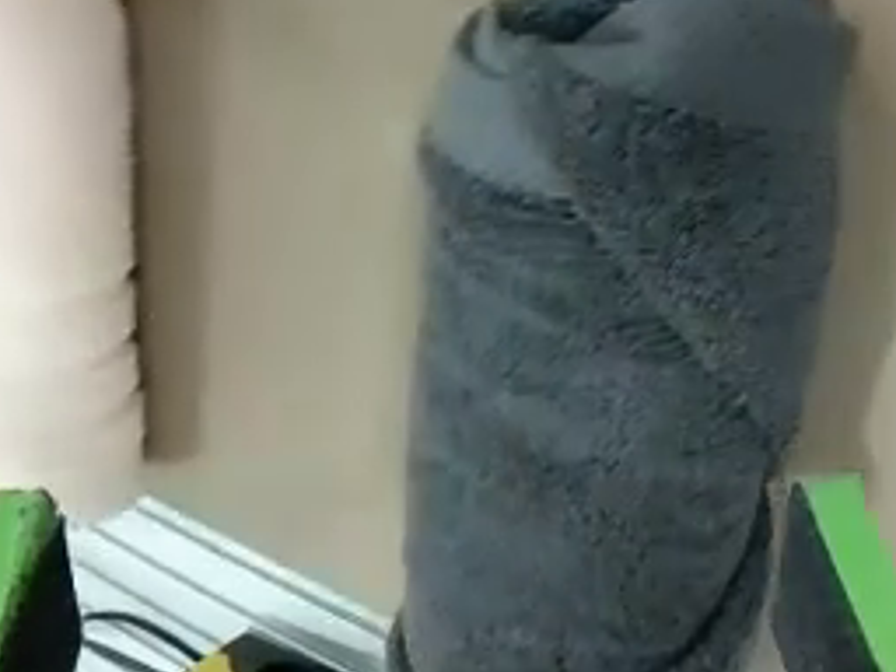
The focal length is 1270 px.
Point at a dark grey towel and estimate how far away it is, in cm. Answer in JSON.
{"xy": [628, 148], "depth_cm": 20.2}
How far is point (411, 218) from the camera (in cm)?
32.1
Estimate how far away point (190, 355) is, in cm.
37.4
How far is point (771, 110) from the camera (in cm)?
20.6
